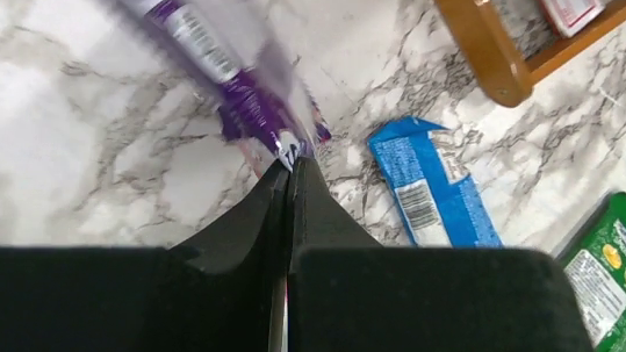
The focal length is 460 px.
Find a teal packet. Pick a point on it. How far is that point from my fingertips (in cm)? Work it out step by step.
Where the fingertips would meet: at (293, 168), depth ≈ 14.9 cm
Teal packet: at (416, 151), depth ≈ 28.5 cm
Forward = object depth - fingertip depth = 28.5 - 14.9 = 13.6 cm
Right of the fingertips ≈ 7.0 cm
Down from the fingertips ≈ 0.6 cm
Distance = √(forward² + right² + down²) = √(13.6² + 7.0² + 0.6²) = 15.3 cm
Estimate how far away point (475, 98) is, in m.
0.32
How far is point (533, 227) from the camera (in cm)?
33.1
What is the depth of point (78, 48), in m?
0.26
